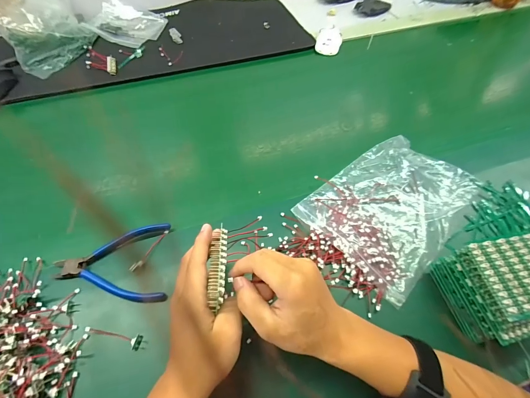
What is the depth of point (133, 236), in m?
0.348
